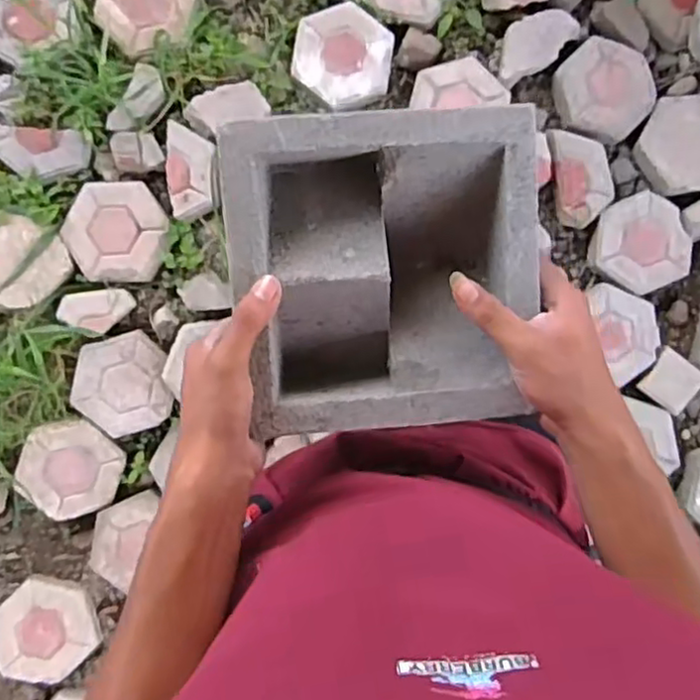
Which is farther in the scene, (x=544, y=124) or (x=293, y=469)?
(x=544, y=124)

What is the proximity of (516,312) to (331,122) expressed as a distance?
0.554ft

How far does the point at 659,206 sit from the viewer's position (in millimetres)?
1421

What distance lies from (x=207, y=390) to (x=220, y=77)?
1.16 m

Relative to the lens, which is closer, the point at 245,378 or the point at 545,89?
the point at 245,378

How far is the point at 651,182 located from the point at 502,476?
45.14 inches

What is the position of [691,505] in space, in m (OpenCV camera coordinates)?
(0.731, 0.331, 1.458)

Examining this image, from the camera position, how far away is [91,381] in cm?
141.6

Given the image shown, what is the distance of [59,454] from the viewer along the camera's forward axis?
1435 millimetres

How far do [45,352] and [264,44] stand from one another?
2.536 ft

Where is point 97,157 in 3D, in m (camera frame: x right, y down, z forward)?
(-0.521, -0.400, 1.435)

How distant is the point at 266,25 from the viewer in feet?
4.71

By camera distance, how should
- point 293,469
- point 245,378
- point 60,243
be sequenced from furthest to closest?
point 60,243, point 293,469, point 245,378

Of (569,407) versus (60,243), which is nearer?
(569,407)

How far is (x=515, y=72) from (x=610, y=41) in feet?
0.67

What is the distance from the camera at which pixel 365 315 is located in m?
0.47

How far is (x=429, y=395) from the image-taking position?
45.6cm

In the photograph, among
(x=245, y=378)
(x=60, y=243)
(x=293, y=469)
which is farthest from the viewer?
(x=60, y=243)

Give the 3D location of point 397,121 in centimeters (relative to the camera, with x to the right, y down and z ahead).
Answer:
(2.9, -13.9, 41.7)

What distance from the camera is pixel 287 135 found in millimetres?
421

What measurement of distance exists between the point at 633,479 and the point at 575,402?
0.06 meters

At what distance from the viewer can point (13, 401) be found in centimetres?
138.7

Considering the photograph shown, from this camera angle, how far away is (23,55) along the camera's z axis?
137.1cm
